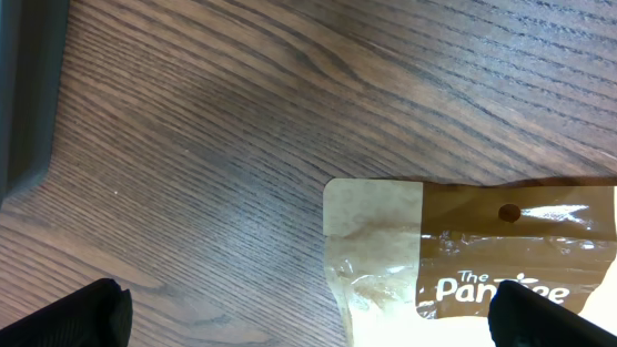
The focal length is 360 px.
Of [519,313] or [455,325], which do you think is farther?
[455,325]

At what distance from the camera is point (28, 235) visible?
0.705 feet

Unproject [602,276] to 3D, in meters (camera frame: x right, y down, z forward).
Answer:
(0.117, 0.041, 0.146)

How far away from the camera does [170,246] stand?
0.197m

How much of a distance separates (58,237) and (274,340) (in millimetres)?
144

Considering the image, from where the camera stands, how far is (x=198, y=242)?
193 millimetres

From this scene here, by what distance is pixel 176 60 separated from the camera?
161 millimetres

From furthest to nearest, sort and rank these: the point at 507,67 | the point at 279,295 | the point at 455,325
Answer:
1. the point at 279,295
2. the point at 455,325
3. the point at 507,67

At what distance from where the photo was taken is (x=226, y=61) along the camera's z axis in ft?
0.516

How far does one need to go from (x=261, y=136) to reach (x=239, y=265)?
0.240ft

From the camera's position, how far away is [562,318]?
2.85 inches

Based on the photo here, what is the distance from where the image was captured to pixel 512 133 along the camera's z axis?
0.485ft

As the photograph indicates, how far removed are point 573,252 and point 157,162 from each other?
0.188m

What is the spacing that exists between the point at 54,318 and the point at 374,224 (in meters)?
0.124

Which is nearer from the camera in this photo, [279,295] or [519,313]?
[519,313]

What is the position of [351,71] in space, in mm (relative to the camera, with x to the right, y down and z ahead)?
(18, -42, 150)

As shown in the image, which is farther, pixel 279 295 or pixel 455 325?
pixel 279 295

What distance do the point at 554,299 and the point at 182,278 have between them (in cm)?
18.3

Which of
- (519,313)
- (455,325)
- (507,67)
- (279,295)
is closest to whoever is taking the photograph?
(519,313)

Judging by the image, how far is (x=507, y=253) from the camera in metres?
0.148

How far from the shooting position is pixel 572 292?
5.97 inches

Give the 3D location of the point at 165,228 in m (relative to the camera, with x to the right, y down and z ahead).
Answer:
(-0.078, 0.030, 0.194)

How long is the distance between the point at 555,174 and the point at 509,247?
1.42 inches
